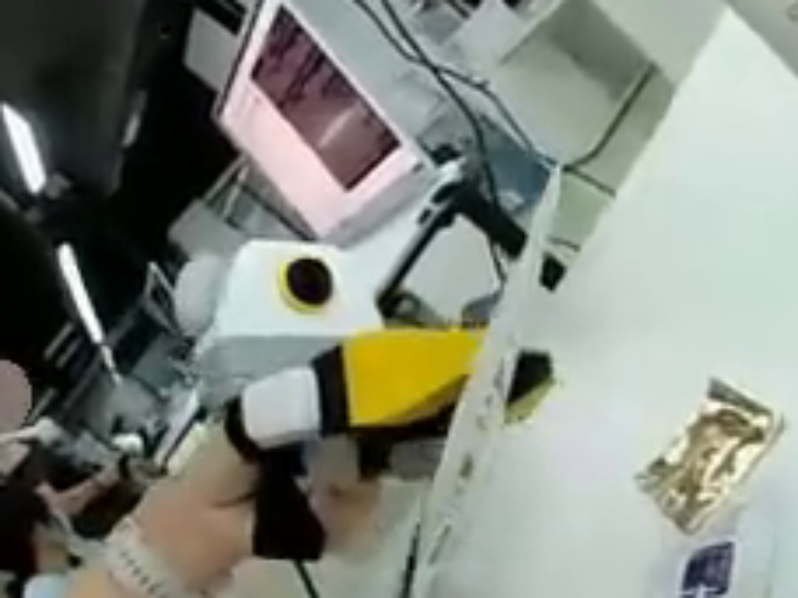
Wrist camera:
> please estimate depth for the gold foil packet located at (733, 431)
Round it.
30 centimetres
